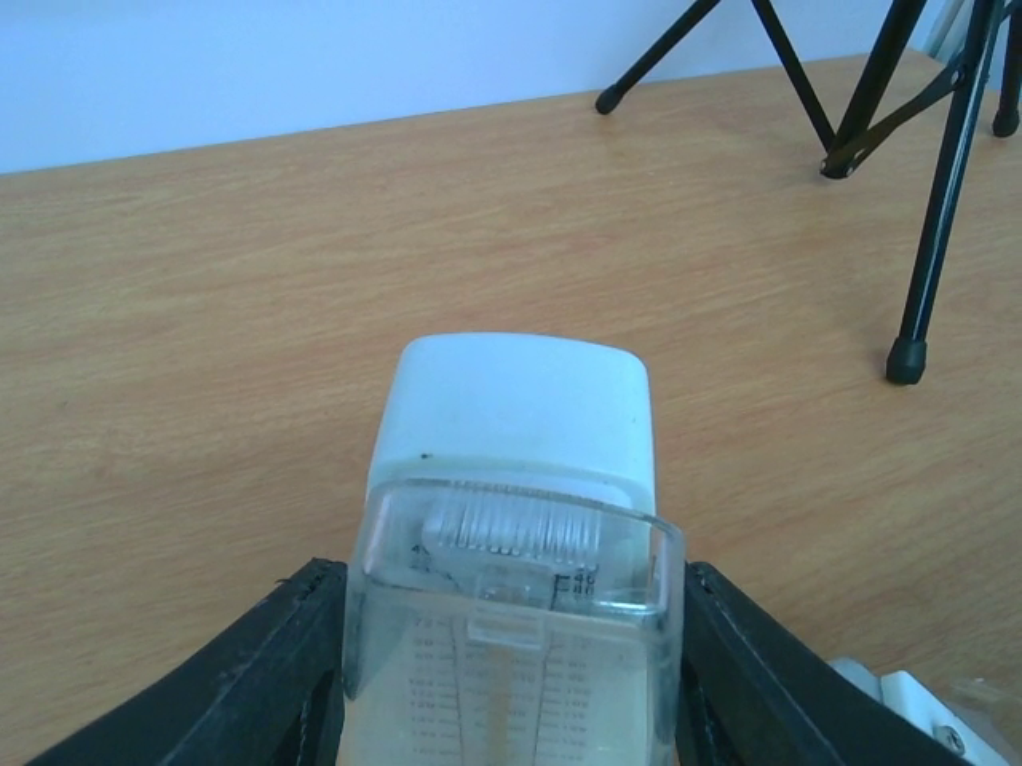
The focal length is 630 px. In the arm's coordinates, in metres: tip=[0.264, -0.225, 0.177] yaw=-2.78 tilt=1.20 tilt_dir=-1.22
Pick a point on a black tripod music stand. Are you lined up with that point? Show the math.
Black tripod music stand: pixel (963, 78)
Going straight down, the gripper lands at: (510, 599)
Gap right in the picture ≈ 0.228 m
Gap up in the picture ≈ 0.292 m
Picture right, in the arm's axes = (cos(yaw), sin(yaw)) = (cos(-2.78), sin(-2.78)) = (-0.935, -0.354)
Picture up, in the arm's axes = (-sin(yaw), cos(yaw)) = (0.354, -0.935)
Move = gap right × picture right + gap up × picture up = 0.228 × (-0.935, -0.354) + 0.292 × (0.354, -0.935) = (-0.110, -0.354) m
New position = tip + move = (0.264, -0.225) + (-0.110, -0.354) = (0.154, -0.579) m
Length of the move = √((-0.110)² + (-0.354)²) = 0.371 m
Lined up (within 0.02 m)? 0.371 ≥ 0.02, so no
